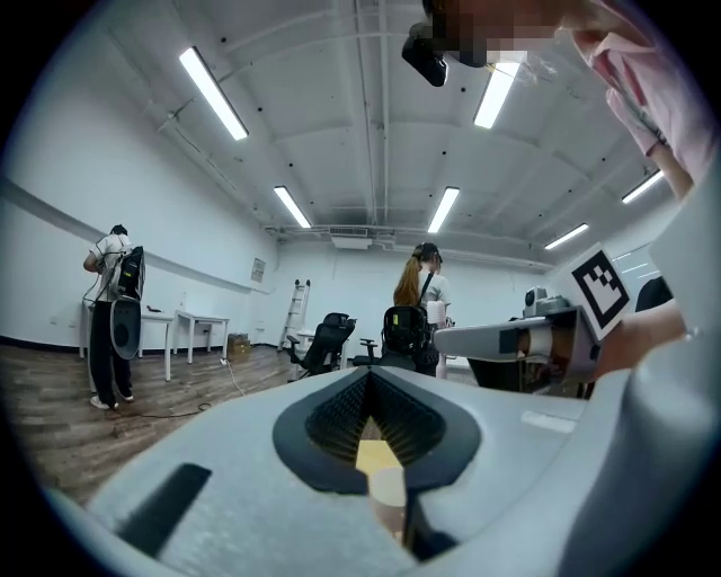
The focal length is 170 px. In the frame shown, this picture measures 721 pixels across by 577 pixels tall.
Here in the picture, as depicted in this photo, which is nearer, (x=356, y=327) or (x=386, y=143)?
(x=386, y=143)

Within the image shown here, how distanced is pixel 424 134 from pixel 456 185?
47.84 inches

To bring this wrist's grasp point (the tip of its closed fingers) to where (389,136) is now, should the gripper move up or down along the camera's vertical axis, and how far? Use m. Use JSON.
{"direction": "up", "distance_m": 2.161}

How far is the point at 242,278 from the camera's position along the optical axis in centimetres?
325.7

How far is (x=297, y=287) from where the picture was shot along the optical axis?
4.08m

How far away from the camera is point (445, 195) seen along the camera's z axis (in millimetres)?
2077

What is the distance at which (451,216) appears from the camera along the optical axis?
352.7 cm

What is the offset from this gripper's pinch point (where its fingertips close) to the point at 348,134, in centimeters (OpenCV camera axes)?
(-21.2, -214.9, 176.2)

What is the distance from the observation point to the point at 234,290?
10.156 ft

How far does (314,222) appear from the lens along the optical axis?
4.06 m

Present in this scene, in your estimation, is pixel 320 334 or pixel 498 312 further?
pixel 498 312

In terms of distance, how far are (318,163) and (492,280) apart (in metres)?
4.73

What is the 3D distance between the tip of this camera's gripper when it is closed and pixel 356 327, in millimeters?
3776

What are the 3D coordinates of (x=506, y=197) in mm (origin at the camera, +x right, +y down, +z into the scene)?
(2802, -1756, 2530)

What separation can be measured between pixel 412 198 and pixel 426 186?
16.01 inches

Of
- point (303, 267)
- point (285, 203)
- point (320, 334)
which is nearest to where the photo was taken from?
point (320, 334)

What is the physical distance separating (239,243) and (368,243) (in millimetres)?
2853

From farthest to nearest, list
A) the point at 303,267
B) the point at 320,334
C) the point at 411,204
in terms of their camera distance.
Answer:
the point at 303,267 → the point at 411,204 → the point at 320,334

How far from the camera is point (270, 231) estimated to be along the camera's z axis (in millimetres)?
3929

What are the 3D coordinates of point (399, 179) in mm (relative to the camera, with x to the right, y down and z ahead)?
(637, -1911, 2703)

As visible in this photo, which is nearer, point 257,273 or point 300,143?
point 300,143

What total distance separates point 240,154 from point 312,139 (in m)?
1.23

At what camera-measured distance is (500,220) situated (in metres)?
3.27

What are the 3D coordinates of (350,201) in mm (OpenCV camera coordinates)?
(-260, -1776, 3291)

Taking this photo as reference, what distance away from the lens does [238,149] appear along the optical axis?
183.8 centimetres

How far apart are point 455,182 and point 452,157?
0.56 m

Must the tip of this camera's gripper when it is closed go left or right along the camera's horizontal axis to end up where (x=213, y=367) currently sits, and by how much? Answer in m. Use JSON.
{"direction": "left", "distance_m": 2.186}
